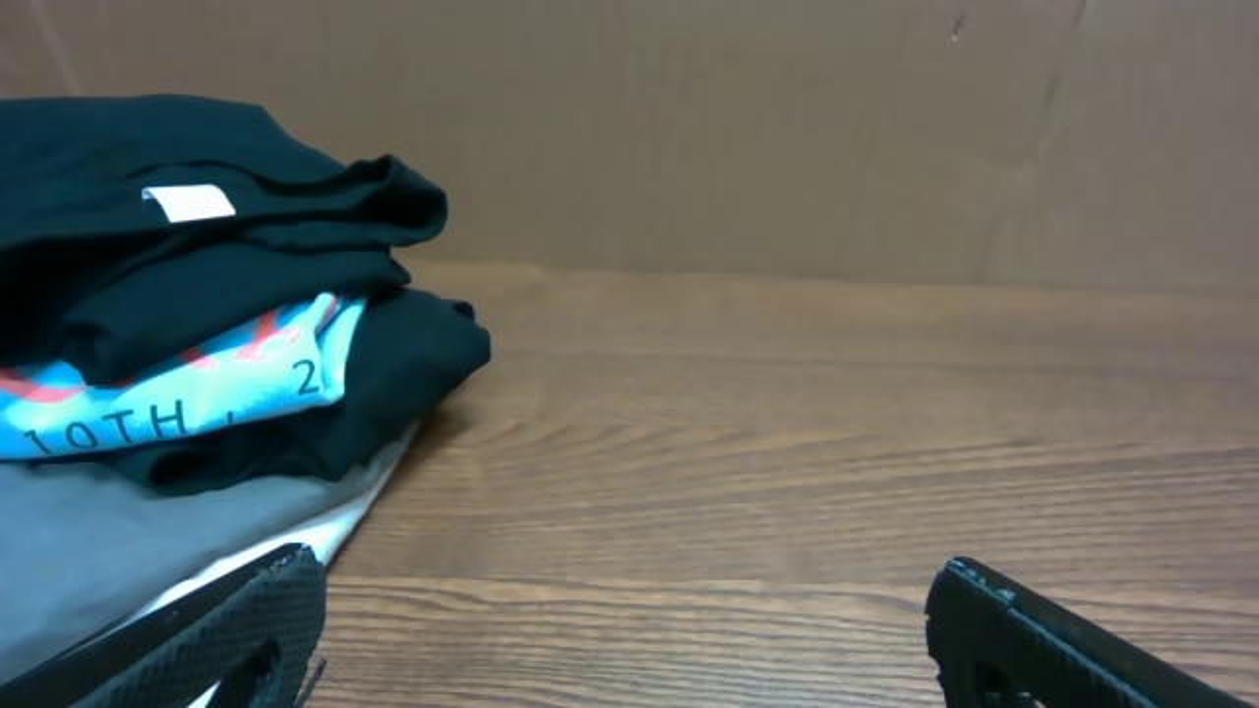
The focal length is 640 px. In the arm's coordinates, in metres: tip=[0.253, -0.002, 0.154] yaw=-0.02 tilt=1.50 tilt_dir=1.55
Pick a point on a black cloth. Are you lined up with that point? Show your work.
Black cloth: pixel (421, 341)
Spot straight below the gripper: below the picture
Error right in the picture ≈ -0.102 m
Error up in the picture ≈ 0.222 m
Picture right, in the arm's axes = (cos(yaw), sin(yaw)) = (cos(-0.02), sin(-0.02)) = (1.000, -0.020)
Picture up, in the arm's axes = (-sin(yaw), cos(yaw)) = (0.020, 1.000)
Move = error right × picture right + error up × picture up = -0.102 × (1.000, -0.020) + 0.222 × (0.020, 1.000) = (-0.098, 0.224) m
Goal = tip + move = (0.253, -0.002) + (-0.098, 0.224) = (0.155, 0.222) m
Distance to move = √((-0.098)² + 0.224²) = 0.244 m
Lined up (within 0.02 m)? 0.244 ≥ 0.02, so no
